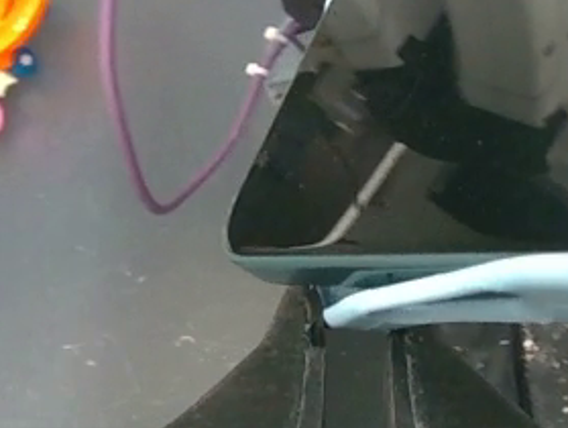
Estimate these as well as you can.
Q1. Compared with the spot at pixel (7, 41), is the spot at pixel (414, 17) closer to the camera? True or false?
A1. true

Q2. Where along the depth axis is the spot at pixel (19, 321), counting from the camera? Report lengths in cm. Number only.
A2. 61.6

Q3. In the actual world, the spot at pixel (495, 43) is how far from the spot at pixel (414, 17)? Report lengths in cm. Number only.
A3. 2.3

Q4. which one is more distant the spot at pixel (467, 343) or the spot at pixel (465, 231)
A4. spot at pixel (467, 343)

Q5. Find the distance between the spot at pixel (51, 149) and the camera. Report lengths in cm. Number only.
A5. 67.1

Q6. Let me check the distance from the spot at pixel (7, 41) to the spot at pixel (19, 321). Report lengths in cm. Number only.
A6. 23.4

